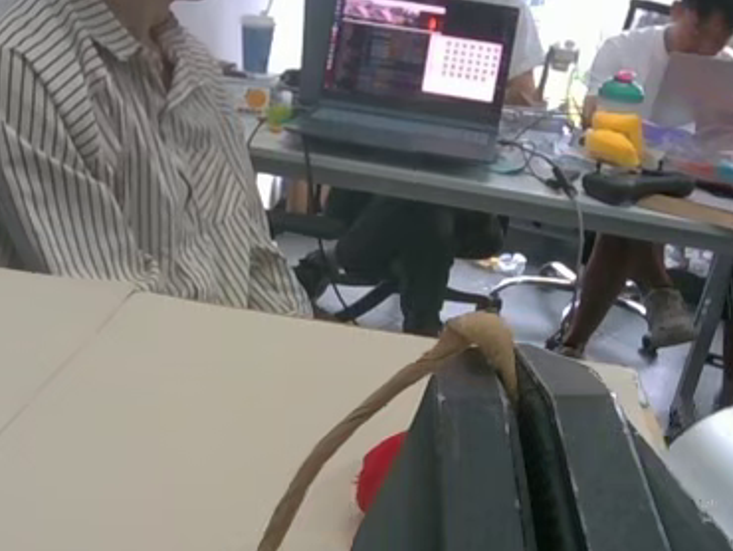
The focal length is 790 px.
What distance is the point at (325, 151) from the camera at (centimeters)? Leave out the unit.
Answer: 112.8
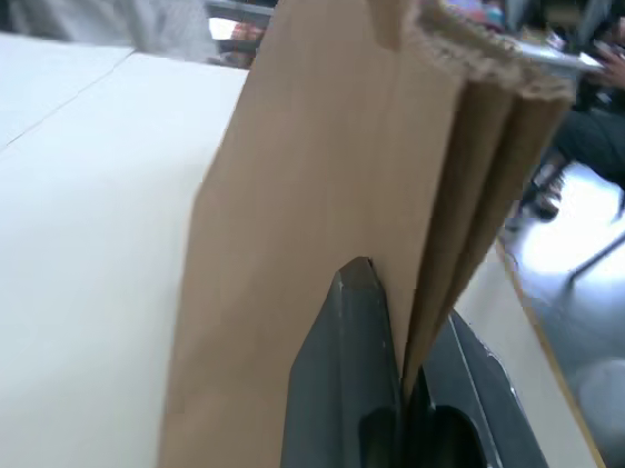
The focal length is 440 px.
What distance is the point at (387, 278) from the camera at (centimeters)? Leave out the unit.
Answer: 7.7
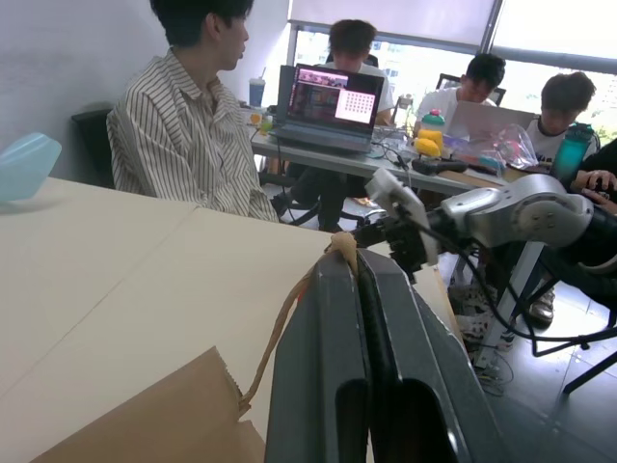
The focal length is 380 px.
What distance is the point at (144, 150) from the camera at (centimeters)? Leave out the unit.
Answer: 79.7
